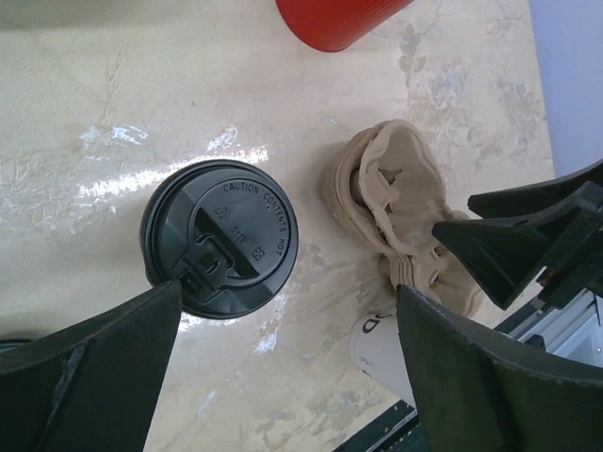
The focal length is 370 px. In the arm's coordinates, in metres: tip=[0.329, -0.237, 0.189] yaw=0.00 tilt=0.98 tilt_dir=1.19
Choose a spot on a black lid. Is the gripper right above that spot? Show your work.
Black lid: pixel (219, 228)
Spot straight below the gripper: (238, 277)
Error right in the image ≈ -0.011 m
Error up in the image ≈ 0.026 m
Image right, in the arm's axes = (cos(yaw), sin(yaw)) = (cos(0.00), sin(0.00)) = (1.000, 0.000)
Image up, in the arm's axes = (-sin(yaw), cos(yaw)) = (0.000, 1.000)
Move = error right * image right + error up * image up = -0.011 * (1.000, 0.000) + 0.026 * (0.000, 1.000) = (-0.011, 0.026) m
Target = tip + move = (0.329, -0.237) + (-0.011, 0.026) = (0.318, -0.211) m
Distance to move = sqrt((-0.011)^2 + 0.026^2) = 0.028 m
Lined up (within 0.02 m)? 0.028 >= 0.02, so no
